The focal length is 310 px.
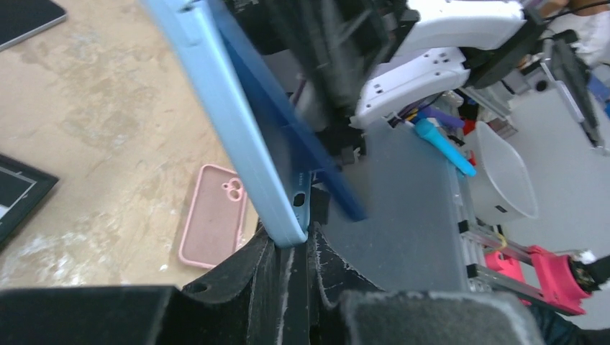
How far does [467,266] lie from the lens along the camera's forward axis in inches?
27.97

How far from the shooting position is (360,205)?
4.41 inches

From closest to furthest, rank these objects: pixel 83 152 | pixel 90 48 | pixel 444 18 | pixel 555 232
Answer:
pixel 444 18
pixel 83 152
pixel 90 48
pixel 555 232

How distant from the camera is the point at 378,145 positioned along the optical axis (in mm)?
752

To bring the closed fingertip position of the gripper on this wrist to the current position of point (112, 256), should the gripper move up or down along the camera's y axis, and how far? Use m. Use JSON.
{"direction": "down", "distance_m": 0.072}

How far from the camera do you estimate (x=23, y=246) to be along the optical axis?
0.327 meters

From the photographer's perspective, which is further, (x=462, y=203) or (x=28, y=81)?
(x=462, y=203)

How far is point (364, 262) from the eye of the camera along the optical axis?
0.556 metres

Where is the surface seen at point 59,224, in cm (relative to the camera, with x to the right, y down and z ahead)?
(-28.9, 5.7, 35.2)

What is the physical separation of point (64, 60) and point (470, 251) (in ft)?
2.881

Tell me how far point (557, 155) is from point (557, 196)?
347mm

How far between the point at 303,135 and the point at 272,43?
10.5 centimetres

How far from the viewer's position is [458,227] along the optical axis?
767mm

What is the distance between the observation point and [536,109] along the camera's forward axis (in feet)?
7.836

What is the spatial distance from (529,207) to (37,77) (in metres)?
1.297

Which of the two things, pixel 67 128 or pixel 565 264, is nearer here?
pixel 67 128

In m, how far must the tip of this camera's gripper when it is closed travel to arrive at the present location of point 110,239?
0.328

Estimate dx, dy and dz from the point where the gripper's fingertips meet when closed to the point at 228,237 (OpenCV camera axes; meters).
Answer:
(-0.110, 0.066, 0.298)

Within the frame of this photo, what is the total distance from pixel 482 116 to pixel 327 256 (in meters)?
1.470

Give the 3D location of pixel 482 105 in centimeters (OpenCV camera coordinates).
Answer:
(72.7, -29.5, 129.3)

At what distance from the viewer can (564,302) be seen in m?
0.786

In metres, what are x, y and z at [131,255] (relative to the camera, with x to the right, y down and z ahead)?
(-0.219, 0.098, 0.376)

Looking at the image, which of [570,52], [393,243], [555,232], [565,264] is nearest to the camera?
[393,243]

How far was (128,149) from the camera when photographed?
1.424 feet

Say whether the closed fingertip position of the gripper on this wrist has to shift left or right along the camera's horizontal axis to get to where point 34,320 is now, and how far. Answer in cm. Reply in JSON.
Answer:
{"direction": "left", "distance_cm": 2.0}

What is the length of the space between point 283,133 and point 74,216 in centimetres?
38.8

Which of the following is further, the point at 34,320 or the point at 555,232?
the point at 555,232
